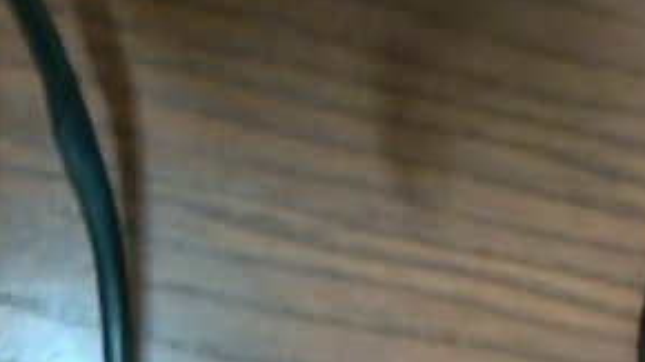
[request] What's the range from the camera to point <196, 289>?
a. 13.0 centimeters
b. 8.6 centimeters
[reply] a. 13.0 centimeters
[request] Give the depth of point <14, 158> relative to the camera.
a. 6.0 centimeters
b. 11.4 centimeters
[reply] b. 11.4 centimeters
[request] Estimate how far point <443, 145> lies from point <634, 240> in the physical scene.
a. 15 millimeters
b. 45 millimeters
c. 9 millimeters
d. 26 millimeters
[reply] b. 45 millimeters
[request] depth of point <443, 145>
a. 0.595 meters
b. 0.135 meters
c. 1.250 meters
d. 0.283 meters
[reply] b. 0.135 meters
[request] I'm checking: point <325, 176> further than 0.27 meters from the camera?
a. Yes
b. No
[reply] b. No
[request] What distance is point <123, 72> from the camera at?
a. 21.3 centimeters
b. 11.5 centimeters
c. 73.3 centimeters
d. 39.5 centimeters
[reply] b. 11.5 centimeters
